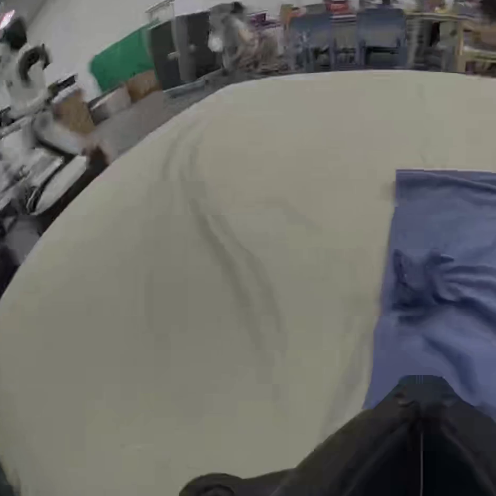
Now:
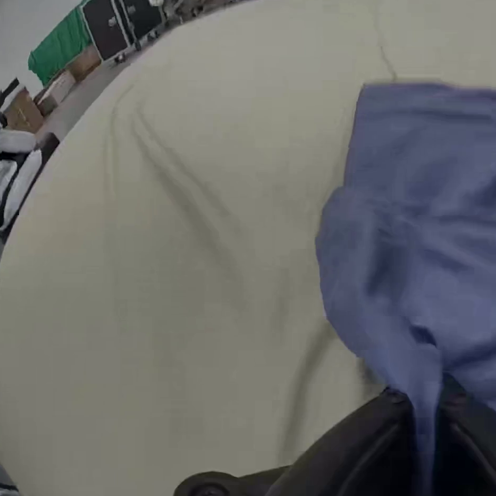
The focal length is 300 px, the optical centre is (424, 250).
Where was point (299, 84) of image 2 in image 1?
[345, 171]
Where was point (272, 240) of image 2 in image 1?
[307, 319]
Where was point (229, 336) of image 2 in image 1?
[255, 397]
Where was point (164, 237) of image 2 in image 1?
[203, 291]
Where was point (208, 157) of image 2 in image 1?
[254, 225]
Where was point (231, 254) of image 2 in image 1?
[266, 324]
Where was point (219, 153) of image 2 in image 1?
[265, 224]
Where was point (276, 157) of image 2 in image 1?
[318, 241]
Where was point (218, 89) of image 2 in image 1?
[268, 159]
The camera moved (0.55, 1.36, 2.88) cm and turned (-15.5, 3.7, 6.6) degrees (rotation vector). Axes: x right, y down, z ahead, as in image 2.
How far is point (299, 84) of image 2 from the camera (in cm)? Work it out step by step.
Match in image 1: (345, 171)
Lens distortion: too large to triangulate
Depth by eye ≈ 33.4 cm
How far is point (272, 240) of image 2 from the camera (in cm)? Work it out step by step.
Match in image 1: (307, 319)
Lens distortion: too large to triangulate
Depth by eye ≈ 21.5 cm
